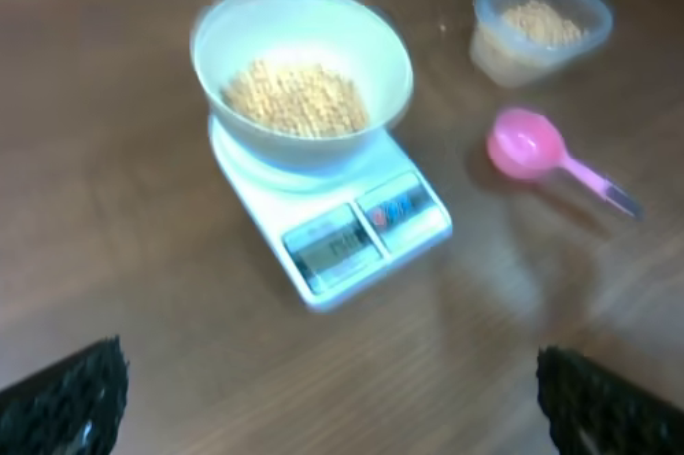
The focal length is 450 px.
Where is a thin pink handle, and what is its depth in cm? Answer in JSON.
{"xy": [587, 176], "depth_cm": 42.5}
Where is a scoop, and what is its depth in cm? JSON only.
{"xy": [527, 148], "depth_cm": 45.8}
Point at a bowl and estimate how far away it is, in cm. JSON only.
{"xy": [285, 23], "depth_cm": 38.9}
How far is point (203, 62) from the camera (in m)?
0.331
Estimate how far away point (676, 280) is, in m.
0.424
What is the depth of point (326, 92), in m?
0.376
